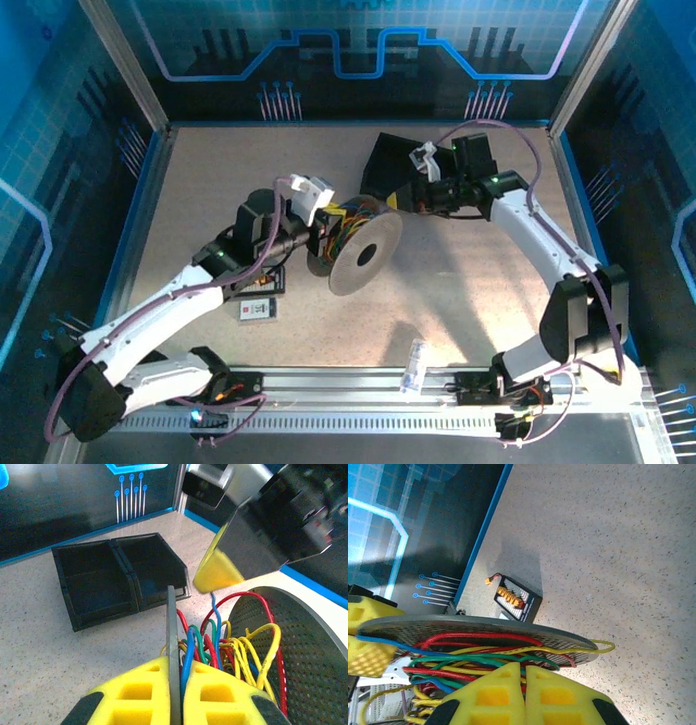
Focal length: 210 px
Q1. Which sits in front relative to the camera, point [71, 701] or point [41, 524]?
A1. Point [71, 701].

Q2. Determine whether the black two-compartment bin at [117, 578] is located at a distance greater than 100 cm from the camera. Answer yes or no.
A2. No.

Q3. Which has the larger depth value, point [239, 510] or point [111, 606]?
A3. Point [111, 606].

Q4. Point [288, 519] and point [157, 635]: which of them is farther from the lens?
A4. Point [157, 635].

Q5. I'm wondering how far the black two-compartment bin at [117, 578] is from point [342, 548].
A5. 59.7 cm.

